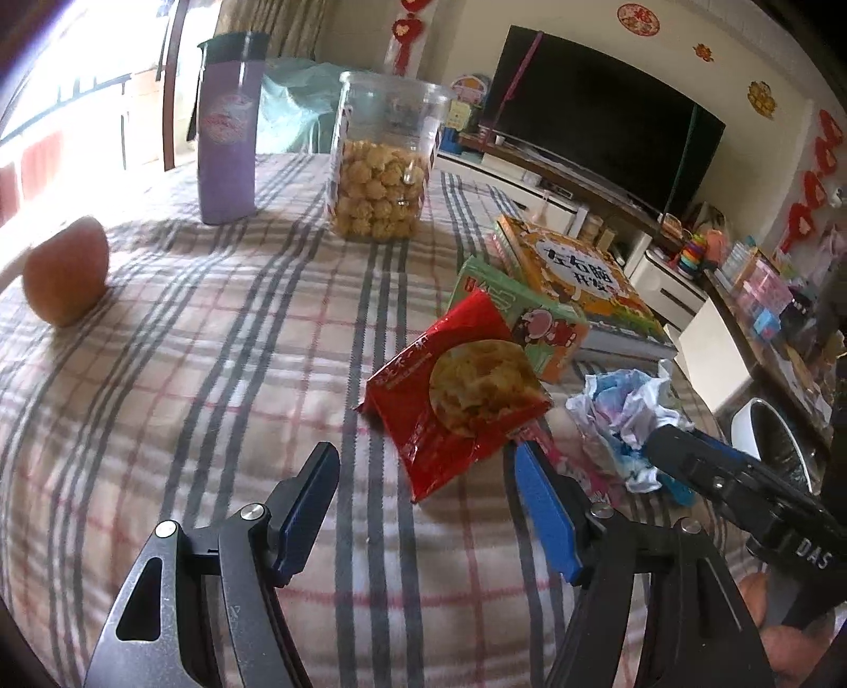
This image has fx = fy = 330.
1. Please report the distance between the lens and the cookie jar at column 384, row 174.
230 millimetres
2. The red snack bag at column 456, row 405: how wide?
61 millimetres
3. Which one is deeper in the image, the green box at column 522, row 312 or the red snack bag at column 456, row 405?
the green box
4. How far does the picture book at column 577, row 275 lie from the point of view of this shot?
269 millimetres
5. How much distance separates the camera from the purple tumbler at column 228, row 132?
190 millimetres
